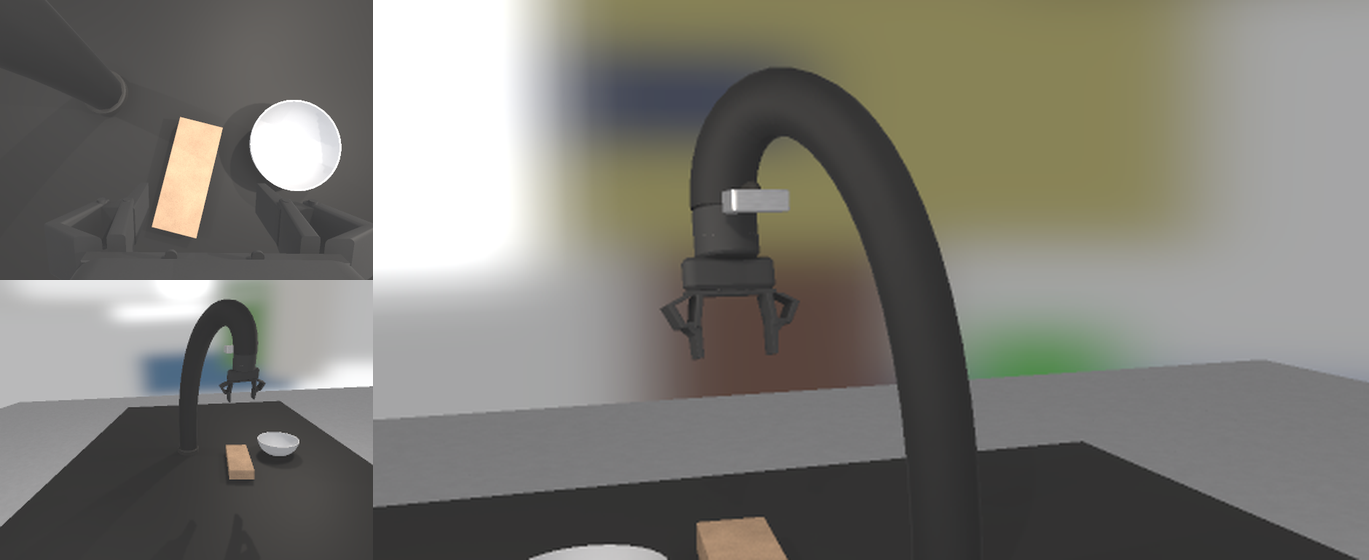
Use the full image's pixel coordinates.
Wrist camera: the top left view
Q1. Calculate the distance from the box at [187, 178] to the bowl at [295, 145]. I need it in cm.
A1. 22.9 cm.

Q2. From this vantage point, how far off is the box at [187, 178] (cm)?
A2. 37.0 cm.

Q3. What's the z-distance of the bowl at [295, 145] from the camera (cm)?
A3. 40.9 cm.

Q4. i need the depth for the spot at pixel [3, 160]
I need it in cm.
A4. 40.5 cm.

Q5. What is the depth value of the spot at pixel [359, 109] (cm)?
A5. 42.0 cm.

